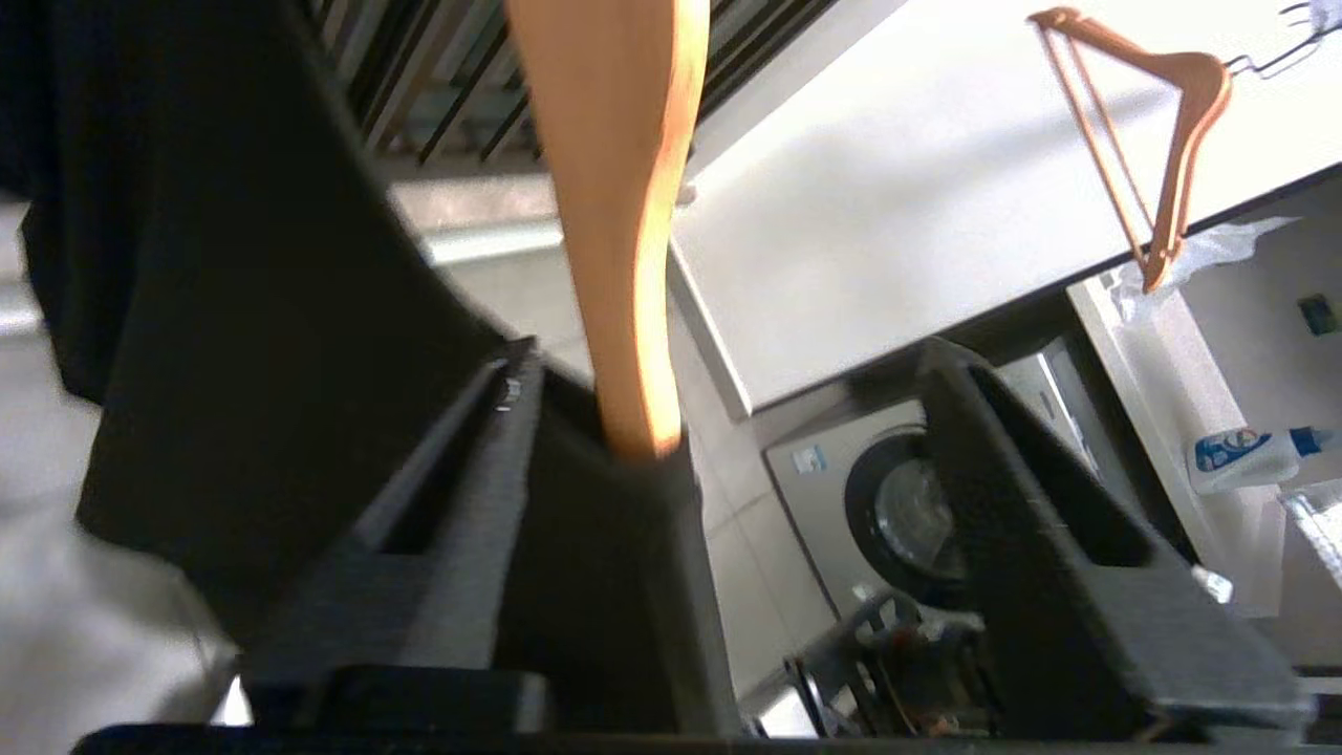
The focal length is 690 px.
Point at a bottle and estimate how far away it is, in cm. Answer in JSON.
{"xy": [1248, 455], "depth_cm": 122.6}
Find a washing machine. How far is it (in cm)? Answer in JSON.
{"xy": [902, 504], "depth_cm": 161.9}
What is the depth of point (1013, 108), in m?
1.215
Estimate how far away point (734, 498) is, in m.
1.865
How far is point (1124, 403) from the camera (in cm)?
140.5
